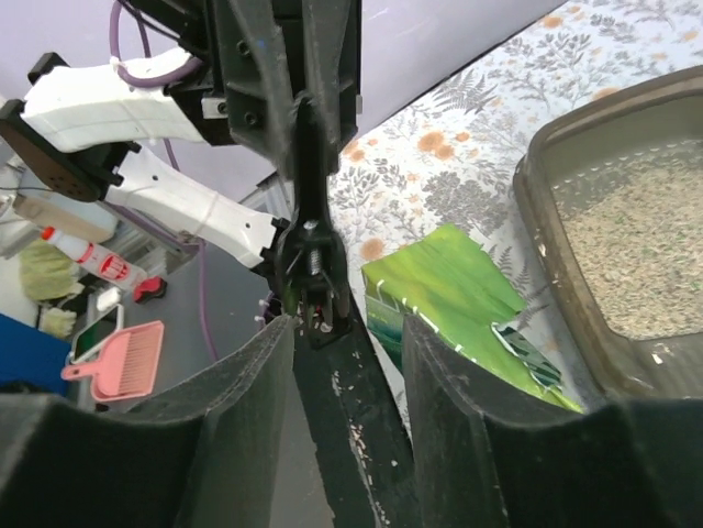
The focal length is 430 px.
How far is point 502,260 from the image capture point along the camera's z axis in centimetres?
56.8

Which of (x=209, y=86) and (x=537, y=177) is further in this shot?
(x=537, y=177)

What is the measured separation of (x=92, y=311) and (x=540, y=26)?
3.534 ft

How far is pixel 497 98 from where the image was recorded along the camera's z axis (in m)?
0.716

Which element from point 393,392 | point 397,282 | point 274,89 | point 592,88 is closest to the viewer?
point 274,89

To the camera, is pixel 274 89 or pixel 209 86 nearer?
pixel 274 89

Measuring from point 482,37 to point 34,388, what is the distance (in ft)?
7.408

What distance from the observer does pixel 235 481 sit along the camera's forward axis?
3.09 inches

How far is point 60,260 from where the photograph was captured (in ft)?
8.396

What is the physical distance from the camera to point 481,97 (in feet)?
2.407

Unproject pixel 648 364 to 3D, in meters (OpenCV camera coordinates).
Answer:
(0.252, 0.081, 0.362)

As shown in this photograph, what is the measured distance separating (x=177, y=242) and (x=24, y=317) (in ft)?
7.303

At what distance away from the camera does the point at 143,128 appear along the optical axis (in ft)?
1.235

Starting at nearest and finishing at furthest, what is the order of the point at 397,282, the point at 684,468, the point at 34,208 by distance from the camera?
the point at 684,468, the point at 397,282, the point at 34,208

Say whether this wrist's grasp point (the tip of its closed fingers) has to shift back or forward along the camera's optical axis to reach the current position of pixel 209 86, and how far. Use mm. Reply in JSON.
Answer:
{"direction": "forward", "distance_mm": 161}

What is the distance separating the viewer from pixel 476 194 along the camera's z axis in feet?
2.098

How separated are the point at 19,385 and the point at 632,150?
2367 millimetres

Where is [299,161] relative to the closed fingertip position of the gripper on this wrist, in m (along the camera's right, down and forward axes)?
(-0.015, -0.053, -0.014)

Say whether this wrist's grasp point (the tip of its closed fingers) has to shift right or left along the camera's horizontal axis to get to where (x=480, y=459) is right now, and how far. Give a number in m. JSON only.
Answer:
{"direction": "right", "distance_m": 0.020}

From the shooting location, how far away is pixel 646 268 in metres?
0.461

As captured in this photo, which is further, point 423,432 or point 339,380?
point 339,380

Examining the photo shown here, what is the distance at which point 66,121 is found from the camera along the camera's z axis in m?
0.388

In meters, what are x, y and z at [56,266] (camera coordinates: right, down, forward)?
(-1.770, -0.013, 2.559)

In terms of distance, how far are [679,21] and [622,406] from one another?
2.732ft

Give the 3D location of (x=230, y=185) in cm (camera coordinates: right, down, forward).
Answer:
(-24.8, -17.0, 87.8)

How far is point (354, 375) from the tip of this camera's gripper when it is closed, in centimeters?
45.7

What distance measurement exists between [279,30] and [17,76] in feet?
2.335
